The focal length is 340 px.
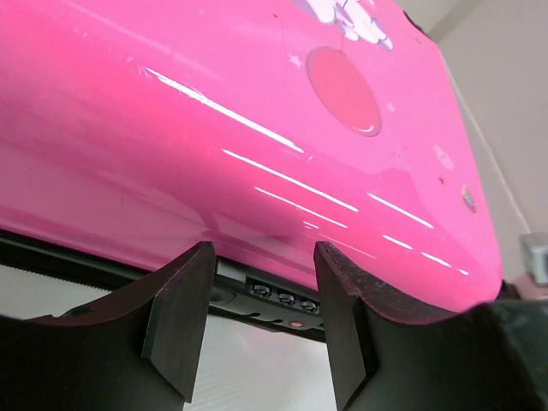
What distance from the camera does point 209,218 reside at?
152mm

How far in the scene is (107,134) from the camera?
0.405 feet

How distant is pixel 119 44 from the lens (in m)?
0.12

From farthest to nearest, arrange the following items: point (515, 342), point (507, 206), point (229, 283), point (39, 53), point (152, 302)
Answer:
1. point (507, 206)
2. point (229, 283)
3. point (39, 53)
4. point (152, 302)
5. point (515, 342)

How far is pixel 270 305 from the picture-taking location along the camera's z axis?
172 millimetres

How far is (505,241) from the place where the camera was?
26.08 inches

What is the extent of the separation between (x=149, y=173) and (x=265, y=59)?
0.08m

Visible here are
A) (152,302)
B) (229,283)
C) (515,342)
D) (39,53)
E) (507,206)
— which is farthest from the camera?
(507,206)

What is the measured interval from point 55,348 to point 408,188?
0.19m

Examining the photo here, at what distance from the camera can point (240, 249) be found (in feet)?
0.55

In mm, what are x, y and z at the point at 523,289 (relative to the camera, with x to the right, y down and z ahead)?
(241, 78, 323)

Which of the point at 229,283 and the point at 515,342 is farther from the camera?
the point at 229,283

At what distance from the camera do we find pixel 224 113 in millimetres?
137

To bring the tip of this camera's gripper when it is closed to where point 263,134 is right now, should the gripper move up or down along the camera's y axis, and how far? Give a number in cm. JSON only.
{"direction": "up", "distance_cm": 4.9}

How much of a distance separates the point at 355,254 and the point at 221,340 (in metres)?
0.21

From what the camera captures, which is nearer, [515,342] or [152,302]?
[515,342]

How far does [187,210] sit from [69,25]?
3.10 inches

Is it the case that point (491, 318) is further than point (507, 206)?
No

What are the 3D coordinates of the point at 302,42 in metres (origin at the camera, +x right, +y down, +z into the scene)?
(0.016, -0.100, 0.199)

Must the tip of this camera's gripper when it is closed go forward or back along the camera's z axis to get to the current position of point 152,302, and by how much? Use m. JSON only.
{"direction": "back", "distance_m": 0.069}

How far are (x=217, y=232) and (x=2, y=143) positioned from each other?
8.8 centimetres

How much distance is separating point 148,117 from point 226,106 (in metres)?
0.03

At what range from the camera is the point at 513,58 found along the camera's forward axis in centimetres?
66.9

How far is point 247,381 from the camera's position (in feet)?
1.08

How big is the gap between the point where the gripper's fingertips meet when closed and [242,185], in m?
0.03

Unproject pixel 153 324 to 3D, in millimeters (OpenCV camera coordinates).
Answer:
(-29, 27, 78)

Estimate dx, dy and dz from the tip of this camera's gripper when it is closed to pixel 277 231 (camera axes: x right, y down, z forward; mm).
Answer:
(7, -6, 11)
